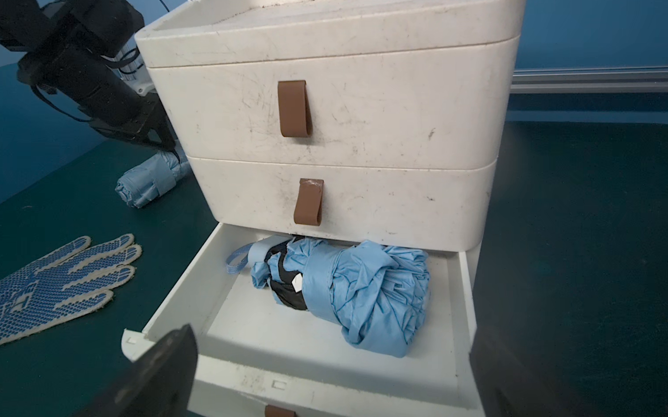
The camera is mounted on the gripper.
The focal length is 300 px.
<question>What is the depth separation between the spot at (521, 246) and the spot at (16, 157), the farther of the two? Report lengths in centimeters. Roughly is fine.</question>
<answer>By about 24 cm.</answer>
<question>Need the farther of the spot at (59, 143) and the spot at (414, 226) from the camera.</question>
<answer>The spot at (59, 143).</answer>
<question>In this image, which is closer: the spot at (76, 149) or the spot at (205, 92)?</question>
<answer>The closer one is the spot at (205, 92).</answer>
<question>Find the distance between the spot at (550, 384) and the camera. Report lengths in centimeters. Roughly is fine.</question>
<answer>Around 7 cm.</answer>
<question>Estimate the real-world distance between the spot at (59, 143) and the spot at (550, 384). Report lengths in centimeters. Roughly is fine.</question>
<answer>Somewhere around 92 cm.</answer>
